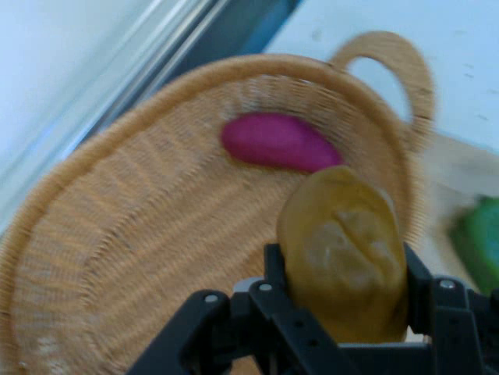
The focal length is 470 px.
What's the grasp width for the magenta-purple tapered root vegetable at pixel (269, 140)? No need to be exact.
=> For the magenta-purple tapered root vegetable at pixel (269, 140), the width is 5 cm.
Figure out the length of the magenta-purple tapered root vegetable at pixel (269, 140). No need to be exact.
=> Physically, the magenta-purple tapered root vegetable at pixel (269, 140) is about 10 cm in length.
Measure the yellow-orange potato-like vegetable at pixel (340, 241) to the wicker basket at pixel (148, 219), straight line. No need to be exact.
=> Straight-line distance, the yellow-orange potato-like vegetable at pixel (340, 241) to the wicker basket at pixel (148, 219): 32 cm.
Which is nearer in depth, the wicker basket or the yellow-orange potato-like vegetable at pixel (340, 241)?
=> In the comparison between the wicker basket and the yellow-orange potato-like vegetable at pixel (340, 241), the closer to the camera is the yellow-orange potato-like vegetable.
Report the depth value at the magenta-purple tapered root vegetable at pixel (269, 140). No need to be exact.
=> In this image, the depth of the magenta-purple tapered root vegetable at pixel (269, 140) is roughly 40 cm.
